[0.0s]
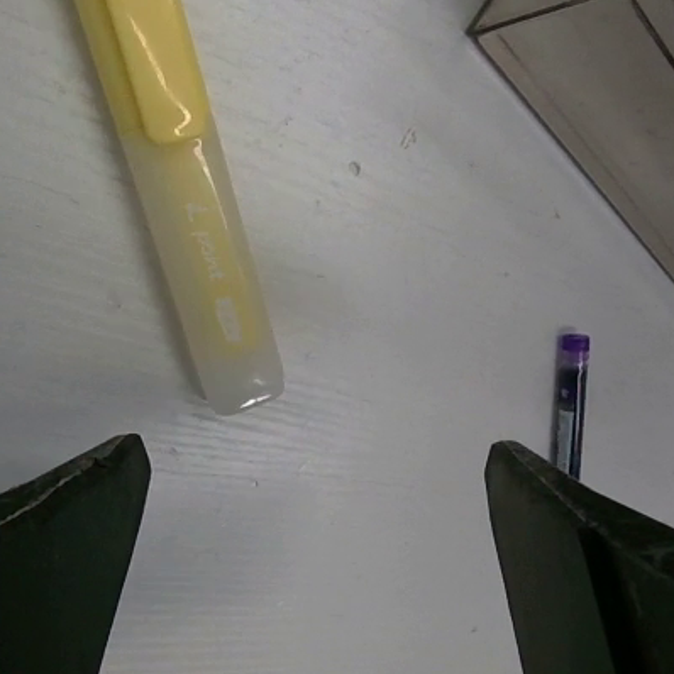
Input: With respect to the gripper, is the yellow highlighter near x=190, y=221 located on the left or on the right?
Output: Pretty sure it's left.
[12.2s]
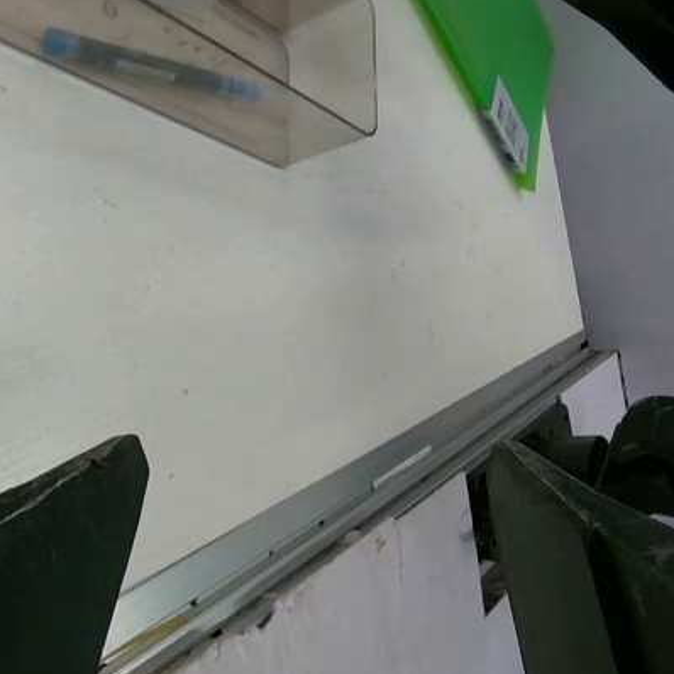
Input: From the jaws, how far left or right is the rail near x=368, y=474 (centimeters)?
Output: Just about 2.3 centimeters to the right.
